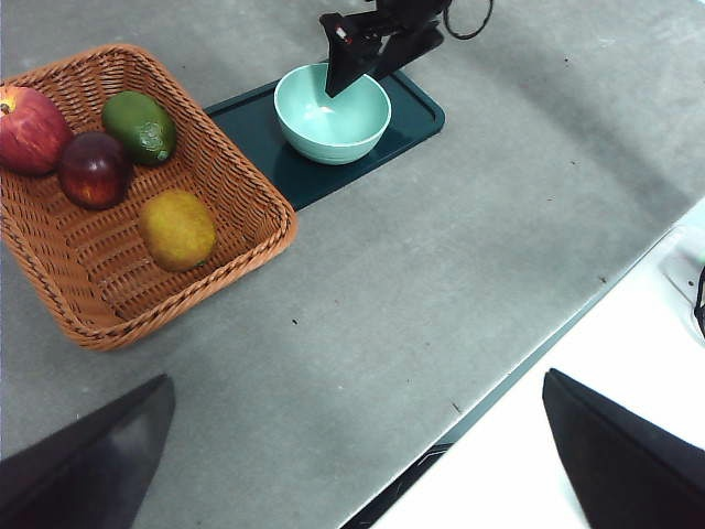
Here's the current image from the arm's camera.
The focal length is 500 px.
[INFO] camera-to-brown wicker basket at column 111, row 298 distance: 0.423 metres.
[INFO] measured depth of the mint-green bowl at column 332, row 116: 0.565 metres.
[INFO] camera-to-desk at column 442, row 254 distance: 0.507 metres.
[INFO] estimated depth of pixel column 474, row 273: 0.499 metres.
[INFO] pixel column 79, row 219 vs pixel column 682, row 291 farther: Pixel column 682, row 291.
